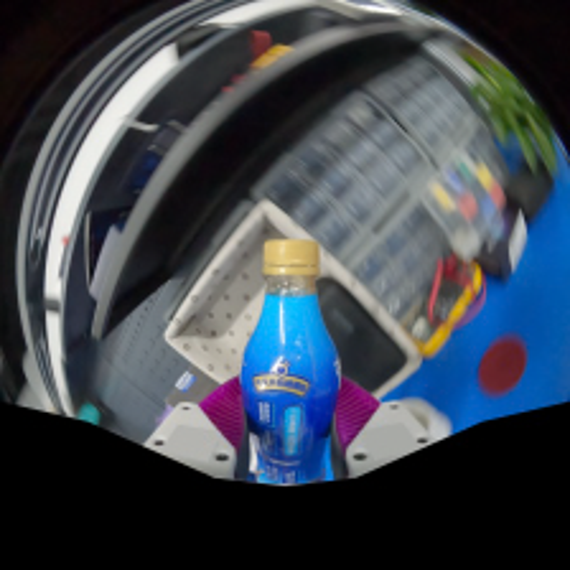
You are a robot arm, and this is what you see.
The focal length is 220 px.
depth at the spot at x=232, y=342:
380 mm.
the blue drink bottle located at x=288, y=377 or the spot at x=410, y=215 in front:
The blue drink bottle located at x=288, y=377.
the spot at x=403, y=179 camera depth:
312 mm.
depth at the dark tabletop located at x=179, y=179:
198 mm.
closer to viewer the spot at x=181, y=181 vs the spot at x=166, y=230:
The spot at x=181, y=181.
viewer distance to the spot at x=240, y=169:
385 mm.
